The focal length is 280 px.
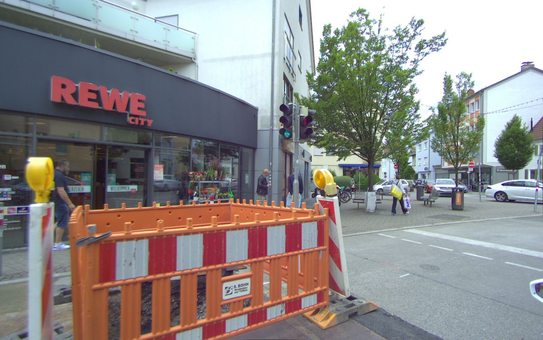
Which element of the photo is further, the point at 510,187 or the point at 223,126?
the point at 510,187

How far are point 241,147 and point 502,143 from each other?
25.8 meters

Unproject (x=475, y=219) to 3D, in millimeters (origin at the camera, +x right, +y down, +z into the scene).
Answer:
(6912, 1561, 9536)

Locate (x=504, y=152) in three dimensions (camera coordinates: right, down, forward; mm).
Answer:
(21092, -1731, 25375)

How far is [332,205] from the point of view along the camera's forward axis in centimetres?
286

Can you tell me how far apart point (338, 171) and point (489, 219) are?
28514mm

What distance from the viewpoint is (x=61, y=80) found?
6.29 m

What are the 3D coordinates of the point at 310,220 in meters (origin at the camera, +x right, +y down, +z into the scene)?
(1.28, 1.58, 9.60)

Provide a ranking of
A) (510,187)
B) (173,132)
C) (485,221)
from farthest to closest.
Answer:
1. (510,187)
2. (485,221)
3. (173,132)

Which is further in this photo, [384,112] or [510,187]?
[510,187]

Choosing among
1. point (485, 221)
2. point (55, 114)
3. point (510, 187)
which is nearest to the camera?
point (55, 114)

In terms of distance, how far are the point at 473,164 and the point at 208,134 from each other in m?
38.7

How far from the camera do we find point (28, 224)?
19.8 ft

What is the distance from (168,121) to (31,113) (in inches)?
123

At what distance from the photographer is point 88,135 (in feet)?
23.9

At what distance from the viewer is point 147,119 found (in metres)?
7.56

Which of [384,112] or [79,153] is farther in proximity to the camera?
[79,153]

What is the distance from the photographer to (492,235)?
696 cm

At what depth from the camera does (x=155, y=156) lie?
8.35 metres

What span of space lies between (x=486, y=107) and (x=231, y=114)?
117ft

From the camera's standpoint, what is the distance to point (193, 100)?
29.4ft

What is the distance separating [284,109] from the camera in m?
7.28

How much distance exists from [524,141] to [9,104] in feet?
112
